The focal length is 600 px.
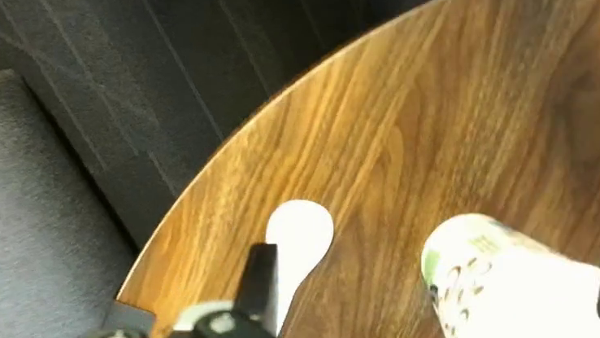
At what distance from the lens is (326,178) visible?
0.354 m

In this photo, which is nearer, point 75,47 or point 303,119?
point 303,119

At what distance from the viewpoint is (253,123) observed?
1.131ft

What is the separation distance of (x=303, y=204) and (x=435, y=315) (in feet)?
0.390

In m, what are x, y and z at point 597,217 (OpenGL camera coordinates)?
(0.191, -0.031, -0.373)

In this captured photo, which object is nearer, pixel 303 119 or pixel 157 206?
pixel 303 119

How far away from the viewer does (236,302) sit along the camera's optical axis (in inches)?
4.95

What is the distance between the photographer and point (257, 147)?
0.347 m

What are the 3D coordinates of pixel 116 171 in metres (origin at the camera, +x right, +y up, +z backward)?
(-0.429, -0.007, -1.421)

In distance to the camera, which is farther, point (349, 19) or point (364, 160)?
point (349, 19)

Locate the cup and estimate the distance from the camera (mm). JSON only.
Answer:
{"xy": [515, 306], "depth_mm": 250}

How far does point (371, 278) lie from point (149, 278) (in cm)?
13.7

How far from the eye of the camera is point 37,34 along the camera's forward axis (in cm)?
135.4

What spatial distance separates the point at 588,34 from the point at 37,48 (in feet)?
4.187

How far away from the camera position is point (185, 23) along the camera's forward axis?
134.7 cm

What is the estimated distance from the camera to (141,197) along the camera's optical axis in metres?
1.433

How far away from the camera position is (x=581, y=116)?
355 mm

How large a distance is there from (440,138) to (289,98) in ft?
0.304
